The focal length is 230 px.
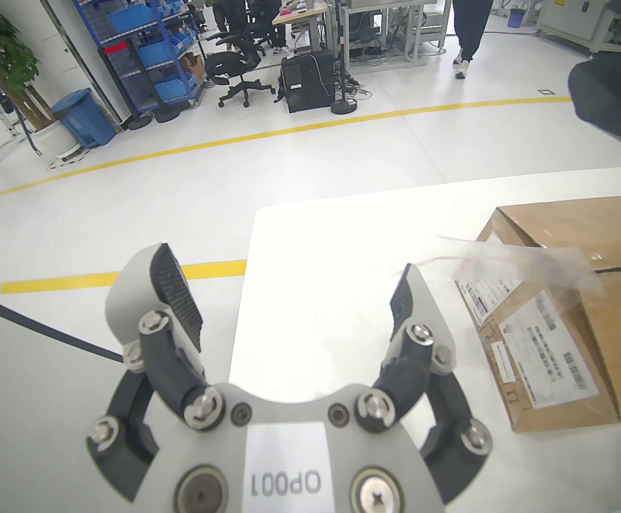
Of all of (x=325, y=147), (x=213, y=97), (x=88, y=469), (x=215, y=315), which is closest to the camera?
(x=88, y=469)

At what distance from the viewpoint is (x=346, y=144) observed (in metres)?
1.84

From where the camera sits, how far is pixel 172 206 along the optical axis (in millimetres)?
1713

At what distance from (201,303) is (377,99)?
245.0 centimetres

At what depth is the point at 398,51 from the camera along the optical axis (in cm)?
299.9

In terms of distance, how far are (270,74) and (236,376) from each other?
3.88 m

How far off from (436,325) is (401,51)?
423.4 centimetres

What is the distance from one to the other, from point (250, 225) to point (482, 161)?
1.58 meters

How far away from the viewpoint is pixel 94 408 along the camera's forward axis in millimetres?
384

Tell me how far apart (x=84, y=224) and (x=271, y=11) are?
291.4cm

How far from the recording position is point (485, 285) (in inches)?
12.28

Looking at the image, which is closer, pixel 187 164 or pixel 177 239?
pixel 177 239

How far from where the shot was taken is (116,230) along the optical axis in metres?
1.64

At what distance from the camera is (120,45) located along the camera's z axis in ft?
7.69

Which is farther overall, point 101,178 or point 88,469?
point 101,178

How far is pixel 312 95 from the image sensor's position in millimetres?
2254

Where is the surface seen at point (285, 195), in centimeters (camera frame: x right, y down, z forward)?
(-6.4, -39.5, 157.9)

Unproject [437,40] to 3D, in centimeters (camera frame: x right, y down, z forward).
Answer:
(181.3, -271.4, 272.7)

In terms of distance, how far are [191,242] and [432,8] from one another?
13.924 ft

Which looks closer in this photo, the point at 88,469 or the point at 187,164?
the point at 88,469

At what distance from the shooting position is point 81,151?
2.72m

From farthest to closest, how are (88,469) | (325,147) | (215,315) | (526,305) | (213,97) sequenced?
1. (213,97)
2. (325,147)
3. (215,315)
4. (88,469)
5. (526,305)

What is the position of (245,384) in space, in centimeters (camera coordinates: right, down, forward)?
(-7.7, 20.4, 35.5)
